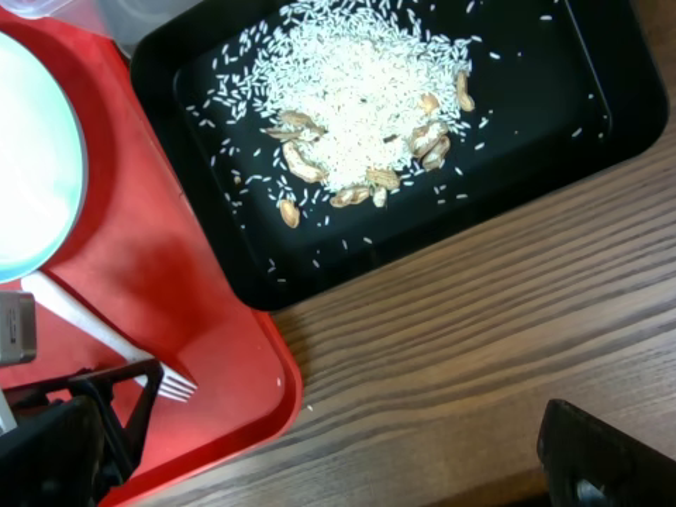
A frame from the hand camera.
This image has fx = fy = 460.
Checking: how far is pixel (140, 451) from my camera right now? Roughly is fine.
The estimated depth of pixel (140, 451) from the camera is 27 cm.

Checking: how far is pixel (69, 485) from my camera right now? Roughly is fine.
The estimated depth of pixel (69, 485) from the camera is 8 cm.

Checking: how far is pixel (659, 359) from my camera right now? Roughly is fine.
The estimated depth of pixel (659, 359) from the camera is 31 cm.

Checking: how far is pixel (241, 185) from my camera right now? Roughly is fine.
The estimated depth of pixel (241, 185) from the camera is 31 cm.

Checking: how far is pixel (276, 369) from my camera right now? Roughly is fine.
The estimated depth of pixel (276, 369) from the camera is 34 cm.

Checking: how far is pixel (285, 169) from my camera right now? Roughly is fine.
The estimated depth of pixel (285, 169) from the camera is 31 cm.

